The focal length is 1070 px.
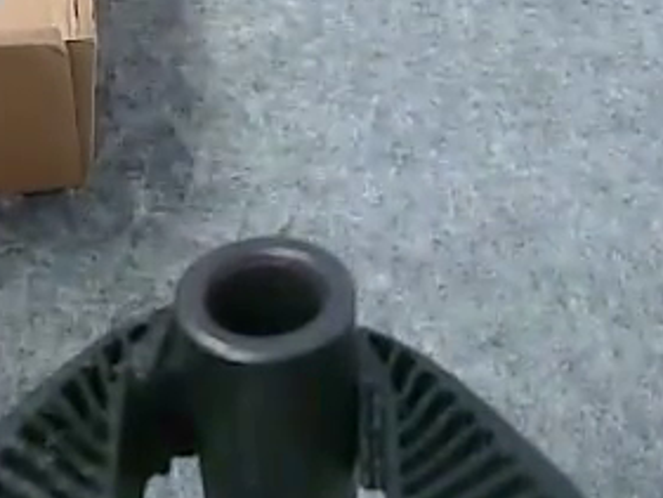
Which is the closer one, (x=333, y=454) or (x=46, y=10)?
(x=333, y=454)

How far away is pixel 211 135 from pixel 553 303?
0.12 metres

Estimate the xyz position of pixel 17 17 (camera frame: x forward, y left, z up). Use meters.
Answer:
(0.380, 0.113, 0.083)

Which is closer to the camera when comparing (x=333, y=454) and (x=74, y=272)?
(x=333, y=454)

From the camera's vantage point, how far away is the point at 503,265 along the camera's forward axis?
0.34m

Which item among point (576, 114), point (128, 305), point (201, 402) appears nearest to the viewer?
point (201, 402)

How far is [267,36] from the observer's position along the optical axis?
15.28 inches

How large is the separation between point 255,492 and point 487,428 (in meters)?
0.03

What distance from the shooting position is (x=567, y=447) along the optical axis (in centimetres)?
30.5

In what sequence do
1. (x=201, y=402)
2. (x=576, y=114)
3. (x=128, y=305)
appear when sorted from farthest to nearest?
(x=576, y=114)
(x=128, y=305)
(x=201, y=402)

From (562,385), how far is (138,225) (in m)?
0.14

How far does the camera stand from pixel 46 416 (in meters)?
0.11

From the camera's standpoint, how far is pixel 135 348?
0.398ft

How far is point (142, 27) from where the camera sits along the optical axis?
0.39 metres

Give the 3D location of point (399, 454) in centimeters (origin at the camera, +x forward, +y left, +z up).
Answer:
(10.8, -0.7, -2.0)

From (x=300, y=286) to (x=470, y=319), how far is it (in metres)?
0.21

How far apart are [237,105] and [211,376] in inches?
10.23

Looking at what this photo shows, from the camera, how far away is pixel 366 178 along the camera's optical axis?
1.159 feet

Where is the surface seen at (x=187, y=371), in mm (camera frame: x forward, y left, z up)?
(118, 16, -13)

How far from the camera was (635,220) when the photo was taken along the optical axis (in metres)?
0.35

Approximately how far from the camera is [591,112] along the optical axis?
14.91 inches

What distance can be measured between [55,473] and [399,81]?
29.4 cm
